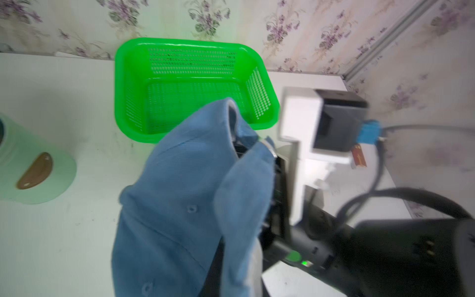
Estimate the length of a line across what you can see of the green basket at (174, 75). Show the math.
True size ~ 37.1 cm
Edge pixels: (115, 90), (273, 90)
Apparent size = 273 - 115 = 158 px
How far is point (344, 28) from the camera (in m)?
0.58
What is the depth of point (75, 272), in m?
0.30
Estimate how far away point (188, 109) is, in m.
0.47
